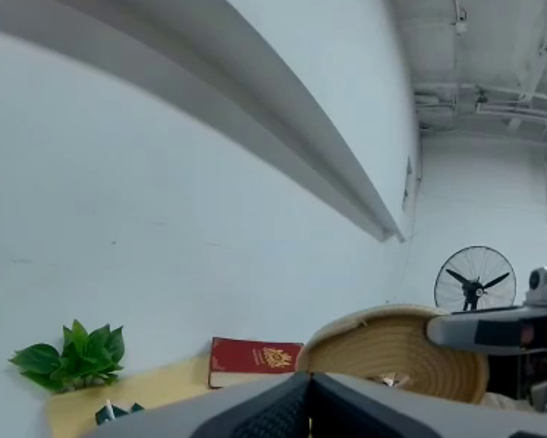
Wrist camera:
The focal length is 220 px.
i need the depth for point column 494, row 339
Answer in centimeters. 9.5 centimeters, roughly.
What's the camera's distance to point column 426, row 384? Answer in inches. About 5.4 inches.
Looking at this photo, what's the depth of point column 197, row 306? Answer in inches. Roughly 21.4 inches.
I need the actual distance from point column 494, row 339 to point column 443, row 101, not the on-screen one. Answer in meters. Best guess: 3.143 meters.
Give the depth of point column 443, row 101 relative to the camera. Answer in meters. Point column 443, row 101 sits about 2.120 meters away.
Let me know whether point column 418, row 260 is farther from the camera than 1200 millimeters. Yes
